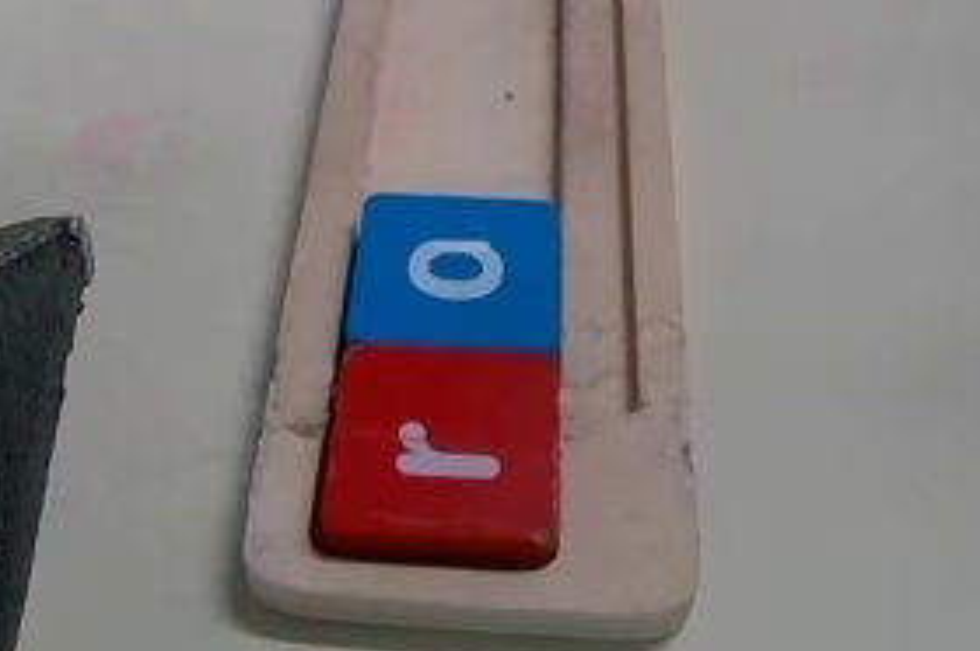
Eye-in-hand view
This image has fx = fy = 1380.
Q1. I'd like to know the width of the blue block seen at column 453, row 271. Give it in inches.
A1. 1.3 inches

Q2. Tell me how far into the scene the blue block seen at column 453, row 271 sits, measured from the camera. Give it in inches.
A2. 9.1 inches

